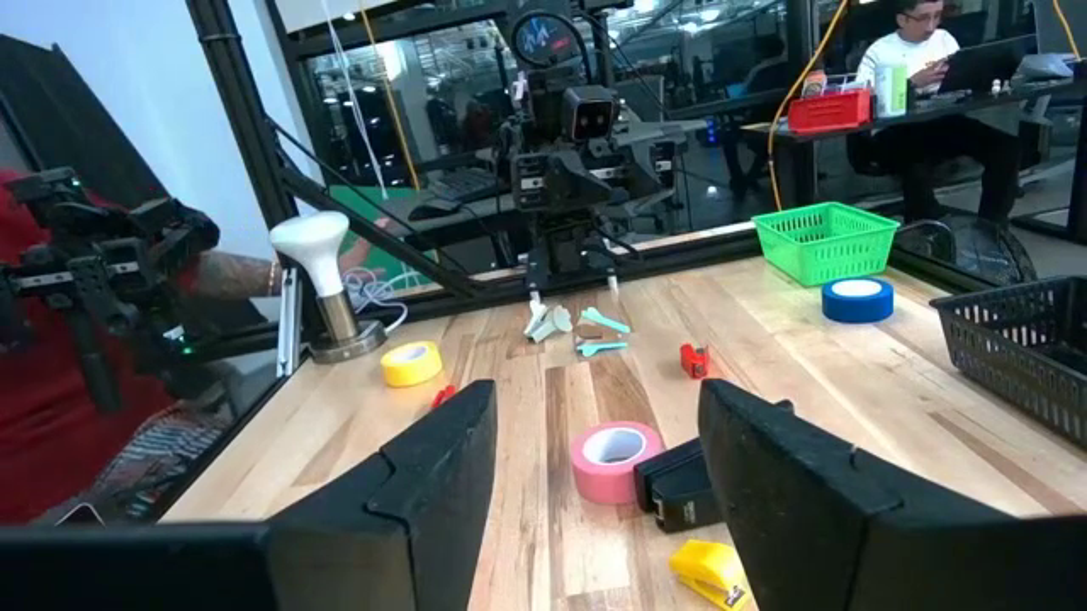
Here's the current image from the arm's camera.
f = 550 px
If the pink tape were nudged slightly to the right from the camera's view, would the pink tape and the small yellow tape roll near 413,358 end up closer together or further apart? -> further apart
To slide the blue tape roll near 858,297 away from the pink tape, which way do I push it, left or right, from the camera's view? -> right
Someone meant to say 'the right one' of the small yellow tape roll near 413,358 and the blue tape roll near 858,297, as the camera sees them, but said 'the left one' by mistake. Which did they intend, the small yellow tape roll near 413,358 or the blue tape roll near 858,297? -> the blue tape roll
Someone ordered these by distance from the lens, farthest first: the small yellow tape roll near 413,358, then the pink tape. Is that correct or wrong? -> correct
